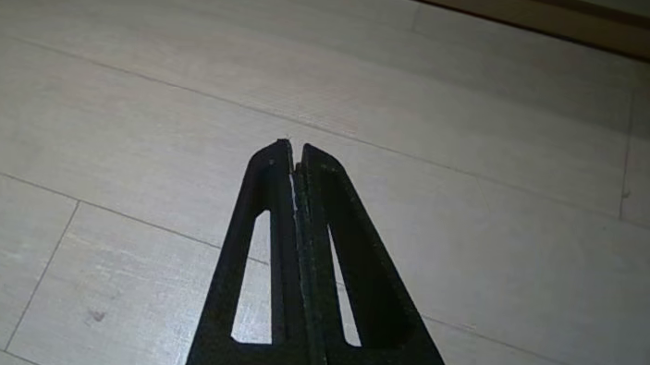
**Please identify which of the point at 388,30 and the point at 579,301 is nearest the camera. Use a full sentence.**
Looking at the point at 388,30 and the point at 579,301, what sits nearer the lens is the point at 579,301.

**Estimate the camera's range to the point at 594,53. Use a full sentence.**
The z-distance from the camera to the point at 594,53 is 90.1 cm.

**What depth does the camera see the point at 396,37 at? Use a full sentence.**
Looking through the camera, the point at 396,37 is about 88.1 cm away.

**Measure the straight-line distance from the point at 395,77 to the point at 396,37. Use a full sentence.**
As the crow flies, the point at 395,77 to the point at 396,37 is 6.7 cm.

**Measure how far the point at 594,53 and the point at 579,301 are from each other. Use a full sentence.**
The straight-line distance between the point at 594,53 and the point at 579,301 is 36.5 cm.

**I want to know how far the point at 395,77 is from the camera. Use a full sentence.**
From where the picture was taken, the point at 395,77 is about 85.4 cm away.

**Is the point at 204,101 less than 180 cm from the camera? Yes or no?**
yes

